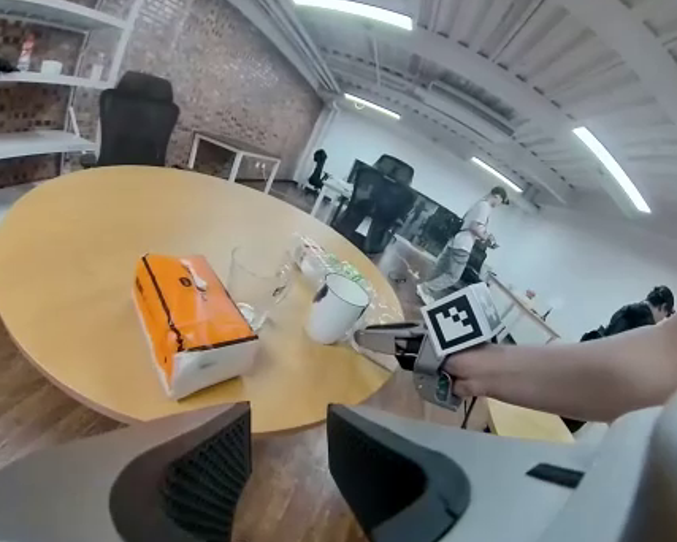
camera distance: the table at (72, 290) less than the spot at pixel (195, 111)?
Yes
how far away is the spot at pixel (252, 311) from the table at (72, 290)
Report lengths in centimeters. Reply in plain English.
distance from the table at (72, 290) to the spot at pixel (252, 311) is roughly 24.9 cm
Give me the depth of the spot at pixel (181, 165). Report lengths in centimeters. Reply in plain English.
From the viewpoint of this photo, the spot at pixel (181, 165) is 257.7 cm away.
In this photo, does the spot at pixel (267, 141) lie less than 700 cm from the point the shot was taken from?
Yes
